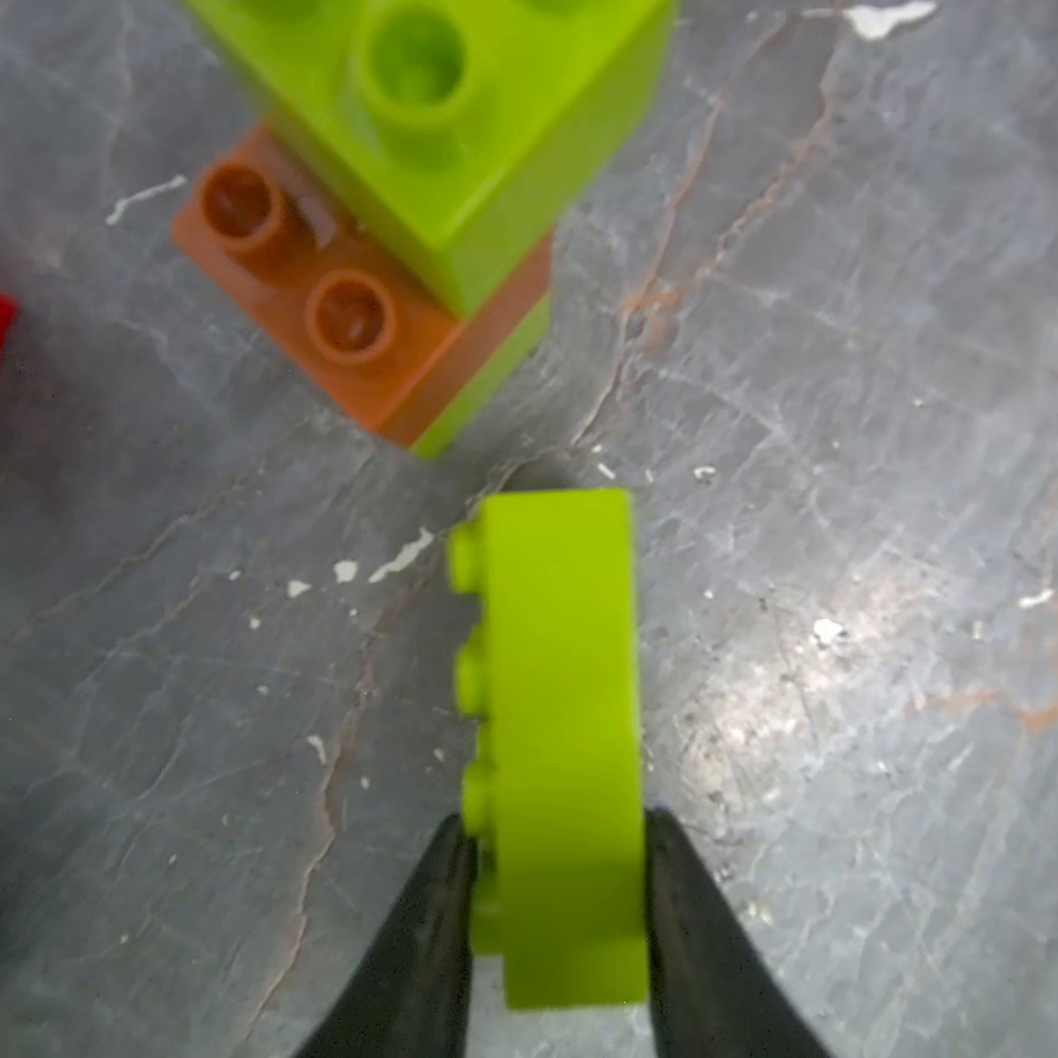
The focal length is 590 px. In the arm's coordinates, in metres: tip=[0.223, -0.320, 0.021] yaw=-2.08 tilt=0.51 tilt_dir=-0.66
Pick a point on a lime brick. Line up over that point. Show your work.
Lime brick: at (555, 715)
Spot straight below the gripper: (554, 868)
Error right in the picture ≈ -0.001 m
Error up in the picture ≈ 0.026 m
Picture right, in the arm's axes = (cos(yaw), sin(yaw)) = (cos(-2.08), sin(-2.08)) = (-0.487, -0.873)
Picture up, in the arm's axes = (-sin(yaw), cos(yaw)) = (0.873, -0.487)
Move = error right · picture right + error up · picture up = -0.001 · (-0.487, -0.873) + 0.026 · (0.873, -0.487) = (0.023, -0.012) m
Target = tip + move = (0.223, -0.320) + (0.023, -0.012) = (0.246, -0.332) m
Length of the move = √(0.023² + (-0.012)²) = 0.026 m
Lined up before moving (within 0.02 m)? 0.026 ≥ 0.02, so no
